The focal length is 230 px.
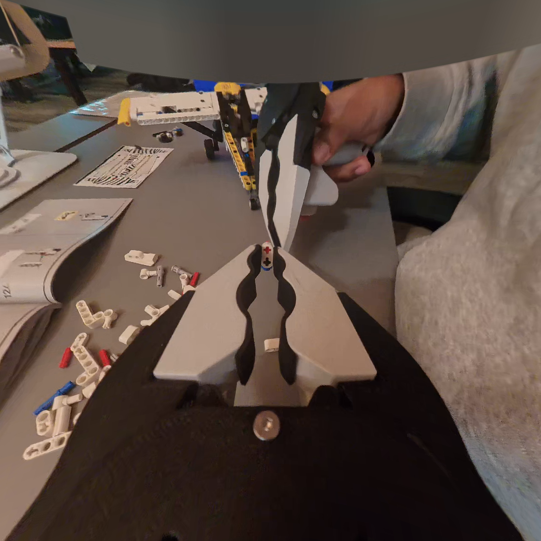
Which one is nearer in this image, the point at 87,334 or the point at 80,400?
the point at 80,400

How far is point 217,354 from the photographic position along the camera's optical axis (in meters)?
0.070

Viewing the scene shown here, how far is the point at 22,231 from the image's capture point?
0.864 feet

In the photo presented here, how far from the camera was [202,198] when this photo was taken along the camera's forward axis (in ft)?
1.063

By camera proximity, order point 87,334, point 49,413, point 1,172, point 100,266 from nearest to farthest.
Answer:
point 49,413
point 87,334
point 100,266
point 1,172

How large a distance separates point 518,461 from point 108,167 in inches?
21.55

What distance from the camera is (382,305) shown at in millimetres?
209

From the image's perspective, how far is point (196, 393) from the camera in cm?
6.1

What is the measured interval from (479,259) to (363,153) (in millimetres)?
144

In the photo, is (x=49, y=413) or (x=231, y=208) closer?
(x=49, y=413)

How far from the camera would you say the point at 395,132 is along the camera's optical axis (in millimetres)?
229

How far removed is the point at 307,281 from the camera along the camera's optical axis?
4.00 inches

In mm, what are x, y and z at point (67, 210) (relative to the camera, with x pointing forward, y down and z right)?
(303, -80, -271)

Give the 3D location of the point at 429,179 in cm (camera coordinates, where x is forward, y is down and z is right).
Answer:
(44.3, -17.7, 31.0)

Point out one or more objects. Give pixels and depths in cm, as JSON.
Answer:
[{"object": "open instruction booklet", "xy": [58, 234], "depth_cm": 25.4}, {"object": "grey table", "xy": [187, 204], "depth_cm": 31.4}, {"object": "small white connector", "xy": [267, 257], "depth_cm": 14.7}, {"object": "sticker sheet", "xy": [126, 166], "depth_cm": 38.8}]

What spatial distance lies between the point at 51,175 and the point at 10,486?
0.413 metres

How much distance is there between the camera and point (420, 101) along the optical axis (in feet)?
0.694

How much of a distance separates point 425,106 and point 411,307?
7.56 inches
